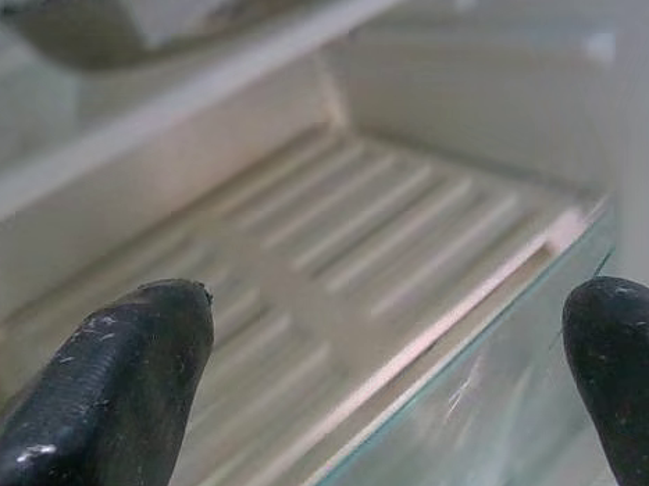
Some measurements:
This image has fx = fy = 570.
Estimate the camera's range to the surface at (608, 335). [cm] 8.5 cm
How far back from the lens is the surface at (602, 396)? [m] 0.086 m
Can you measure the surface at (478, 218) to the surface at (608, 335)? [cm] 26.6 cm
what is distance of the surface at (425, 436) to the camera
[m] 0.320 m
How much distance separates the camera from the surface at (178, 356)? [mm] 86 mm
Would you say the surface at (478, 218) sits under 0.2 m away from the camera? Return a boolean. false
